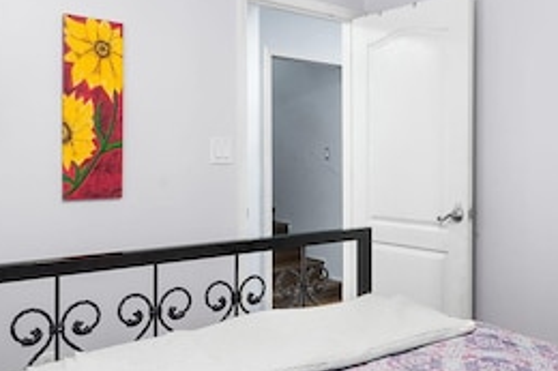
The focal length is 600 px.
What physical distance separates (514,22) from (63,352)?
2490 millimetres

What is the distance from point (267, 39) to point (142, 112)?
1.91 m

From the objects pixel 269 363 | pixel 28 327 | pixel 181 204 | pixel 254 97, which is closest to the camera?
pixel 269 363

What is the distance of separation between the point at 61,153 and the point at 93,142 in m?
0.14

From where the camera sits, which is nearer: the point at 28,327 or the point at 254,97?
the point at 28,327

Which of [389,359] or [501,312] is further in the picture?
[501,312]

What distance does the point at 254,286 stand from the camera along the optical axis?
10.6 ft

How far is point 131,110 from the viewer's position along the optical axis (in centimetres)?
264

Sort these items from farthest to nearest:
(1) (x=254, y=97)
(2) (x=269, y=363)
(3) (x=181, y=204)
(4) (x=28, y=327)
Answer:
(1) (x=254, y=97) → (3) (x=181, y=204) → (4) (x=28, y=327) → (2) (x=269, y=363)

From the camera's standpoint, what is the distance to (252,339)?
1.60 m

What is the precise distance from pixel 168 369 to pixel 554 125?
2.10 meters

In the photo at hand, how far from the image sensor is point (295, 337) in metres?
1.63

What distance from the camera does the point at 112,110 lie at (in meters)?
2.56

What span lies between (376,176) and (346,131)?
338mm

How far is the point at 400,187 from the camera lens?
125 inches

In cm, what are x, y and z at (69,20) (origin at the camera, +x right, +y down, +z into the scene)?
(-85, -68, 243)

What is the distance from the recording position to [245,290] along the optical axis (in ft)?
10.4

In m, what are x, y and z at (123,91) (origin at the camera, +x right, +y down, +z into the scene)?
(-0.67, -0.41, 2.59)

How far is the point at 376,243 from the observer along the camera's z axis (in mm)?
3314

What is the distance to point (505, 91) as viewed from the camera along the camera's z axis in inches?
113

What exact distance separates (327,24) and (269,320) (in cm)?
344

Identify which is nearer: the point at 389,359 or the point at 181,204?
the point at 389,359

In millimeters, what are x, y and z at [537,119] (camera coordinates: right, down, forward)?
(1202, -314, 2741)
